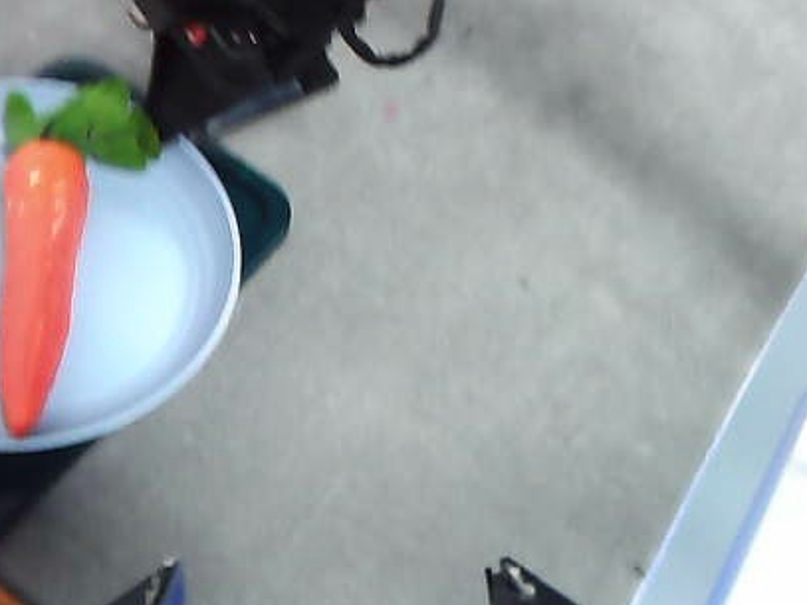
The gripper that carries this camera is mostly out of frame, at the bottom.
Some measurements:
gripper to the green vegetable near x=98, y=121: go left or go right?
left

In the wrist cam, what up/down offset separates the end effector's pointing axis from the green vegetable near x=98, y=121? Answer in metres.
0.049 up

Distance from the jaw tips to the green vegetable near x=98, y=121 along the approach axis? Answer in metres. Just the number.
0.348

